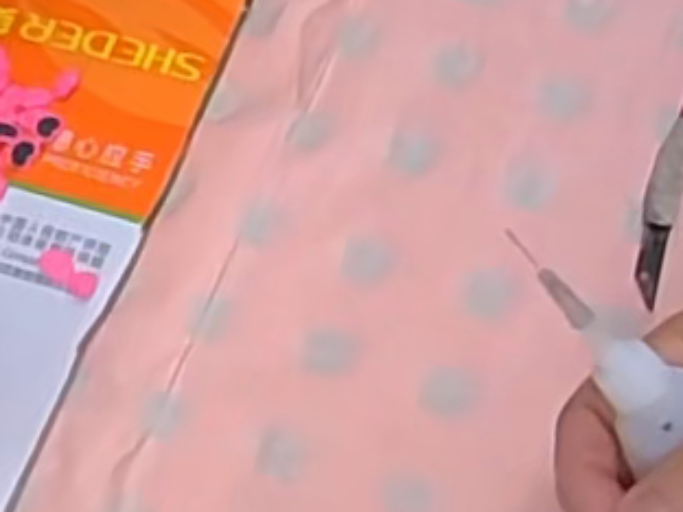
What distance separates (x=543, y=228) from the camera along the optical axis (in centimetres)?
44.8

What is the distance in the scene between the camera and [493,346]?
438 millimetres

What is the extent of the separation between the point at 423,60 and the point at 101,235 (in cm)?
13.7

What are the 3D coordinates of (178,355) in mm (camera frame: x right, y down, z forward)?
(-56, 35, 444)

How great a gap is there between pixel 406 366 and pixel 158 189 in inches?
4.44

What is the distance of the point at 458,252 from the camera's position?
0.452 meters

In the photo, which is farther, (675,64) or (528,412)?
(675,64)

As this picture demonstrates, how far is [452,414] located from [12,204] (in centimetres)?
17.7

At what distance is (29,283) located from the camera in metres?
0.454

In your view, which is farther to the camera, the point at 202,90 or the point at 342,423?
the point at 202,90

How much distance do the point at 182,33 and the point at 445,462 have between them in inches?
7.58

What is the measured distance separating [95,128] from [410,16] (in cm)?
12.7

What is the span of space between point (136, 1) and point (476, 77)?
0.135 meters

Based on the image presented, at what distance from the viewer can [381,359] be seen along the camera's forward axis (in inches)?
17.31

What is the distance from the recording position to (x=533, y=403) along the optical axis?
0.425 meters

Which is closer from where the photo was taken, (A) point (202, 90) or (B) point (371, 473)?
(B) point (371, 473)

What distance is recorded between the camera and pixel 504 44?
0.483 meters

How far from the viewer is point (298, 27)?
0.502 m

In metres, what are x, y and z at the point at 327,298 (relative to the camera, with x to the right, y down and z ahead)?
(-0.005, 0.015, 0.450)

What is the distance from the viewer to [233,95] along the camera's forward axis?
49.2 centimetres

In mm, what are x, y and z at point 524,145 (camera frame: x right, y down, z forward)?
(67, -41, 464)
